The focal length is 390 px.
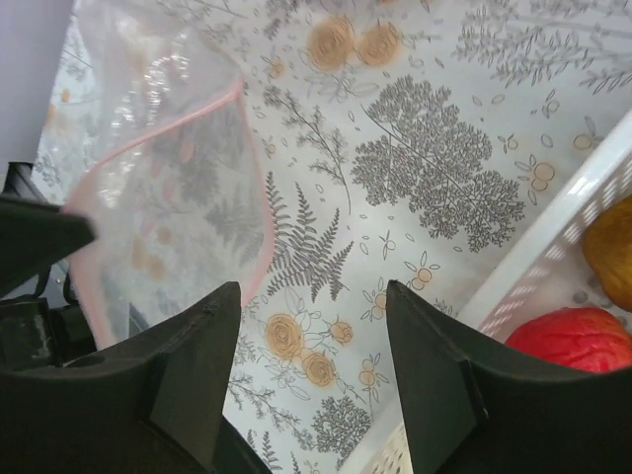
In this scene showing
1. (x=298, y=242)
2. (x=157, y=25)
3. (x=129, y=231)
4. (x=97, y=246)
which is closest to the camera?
(x=97, y=246)

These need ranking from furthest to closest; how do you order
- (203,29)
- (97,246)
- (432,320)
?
1. (203,29)
2. (97,246)
3. (432,320)

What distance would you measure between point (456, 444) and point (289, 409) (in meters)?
0.281

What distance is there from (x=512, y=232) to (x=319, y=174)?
144 mm

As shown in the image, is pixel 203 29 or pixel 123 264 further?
pixel 123 264

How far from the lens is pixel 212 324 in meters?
0.111

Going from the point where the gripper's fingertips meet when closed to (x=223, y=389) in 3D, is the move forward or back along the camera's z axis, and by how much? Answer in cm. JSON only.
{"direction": "back", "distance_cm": 2.5}

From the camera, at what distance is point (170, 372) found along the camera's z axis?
3.13 inches

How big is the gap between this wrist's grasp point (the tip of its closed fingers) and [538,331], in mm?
117

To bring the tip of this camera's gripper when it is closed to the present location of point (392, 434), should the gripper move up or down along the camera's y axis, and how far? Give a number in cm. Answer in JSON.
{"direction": "down", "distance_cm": 7.8}

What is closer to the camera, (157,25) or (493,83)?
(493,83)

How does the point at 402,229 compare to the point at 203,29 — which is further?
the point at 203,29

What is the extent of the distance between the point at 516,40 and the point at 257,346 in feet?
0.979

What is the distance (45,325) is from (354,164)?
13.30 inches

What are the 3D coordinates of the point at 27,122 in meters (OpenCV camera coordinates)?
(-0.416, -0.170, 0.551)

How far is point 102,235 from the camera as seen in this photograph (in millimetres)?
192

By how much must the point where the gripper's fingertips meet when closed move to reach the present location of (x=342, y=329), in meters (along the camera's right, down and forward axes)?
(0.021, 0.049, 0.152)

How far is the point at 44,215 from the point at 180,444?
13.7cm

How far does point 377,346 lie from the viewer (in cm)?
28.6

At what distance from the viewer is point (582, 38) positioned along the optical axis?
0.213 m

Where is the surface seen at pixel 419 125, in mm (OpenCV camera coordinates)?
(70, -78, 262)

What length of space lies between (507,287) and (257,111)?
25.4cm

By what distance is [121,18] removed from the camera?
42.8 cm

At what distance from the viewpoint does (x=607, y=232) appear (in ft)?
0.583

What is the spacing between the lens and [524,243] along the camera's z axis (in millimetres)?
155

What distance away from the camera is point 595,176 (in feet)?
0.465

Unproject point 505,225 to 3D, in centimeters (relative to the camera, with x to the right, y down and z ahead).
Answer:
(11.6, -1.0, 23.8)
